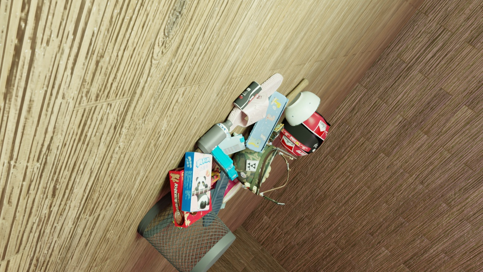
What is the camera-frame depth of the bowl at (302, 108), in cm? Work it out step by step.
Opposite edges: (314, 93), (288, 123)
Real size across the line of sight ~ 15.4 cm
Apparent size = sqrt((314 - 288)**2 + (123 - 93)**2) = 40 px
Focal length ~ 350 px
Distance from the camera = focal length * real size / apparent size = 350 * 15.4 / 40 = 134.8 cm
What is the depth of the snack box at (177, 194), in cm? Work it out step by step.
Opposite edges: (182, 167), (182, 227)
Real size across the line of sight ~ 16.6 cm
Apparent size = 227 - 167 = 60 px
Distance from the camera = focal length * real size / apparent size = 350 * 16.6 / 60 = 96.8 cm
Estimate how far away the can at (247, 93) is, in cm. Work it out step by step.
Opposite edges: (258, 83), (236, 106)
Real size across the line of sight ~ 8.4 cm
Apparent size = sqrt((258 - 236)**2 + (106 - 83)**2) = 32 px
Distance from the camera = focal length * real size / apparent size = 350 * 8.4 / 32 = 91.9 cm
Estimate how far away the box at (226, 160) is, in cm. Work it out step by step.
Opposite edges: (214, 148), (237, 176)
Real size across the line of sight ~ 11.5 cm
Apparent size = sqrt((237 - 214)**2 + (176 - 148)**2) = 36 px
Distance from the camera = focal length * real size / apparent size = 350 * 11.5 / 36 = 111.8 cm
